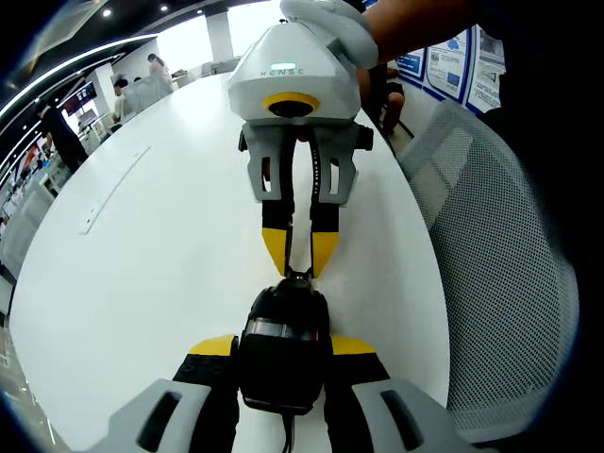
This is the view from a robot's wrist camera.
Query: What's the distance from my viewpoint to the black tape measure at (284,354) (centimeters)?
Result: 8.0 cm
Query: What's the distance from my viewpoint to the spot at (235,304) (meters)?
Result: 0.180 m
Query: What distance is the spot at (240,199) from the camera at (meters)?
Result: 0.259 m
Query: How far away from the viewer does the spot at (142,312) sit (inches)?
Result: 6.8 in
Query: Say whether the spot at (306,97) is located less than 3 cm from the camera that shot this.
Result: no
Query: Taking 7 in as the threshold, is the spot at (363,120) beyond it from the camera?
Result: yes
